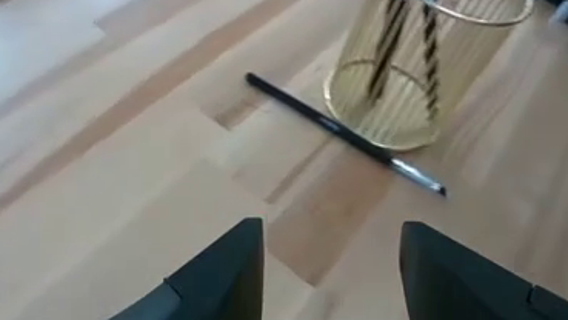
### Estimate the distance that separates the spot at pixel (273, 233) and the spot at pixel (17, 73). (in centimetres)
Around 16.8cm.

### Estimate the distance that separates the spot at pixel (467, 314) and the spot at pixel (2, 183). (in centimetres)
Around 23.1cm.

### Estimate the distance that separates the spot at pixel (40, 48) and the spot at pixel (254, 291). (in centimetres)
Around 25.9cm.

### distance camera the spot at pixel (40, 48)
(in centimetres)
That's 29.2cm.

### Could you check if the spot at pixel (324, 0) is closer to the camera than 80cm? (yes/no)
yes

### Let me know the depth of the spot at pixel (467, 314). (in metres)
Approximately 0.075m.

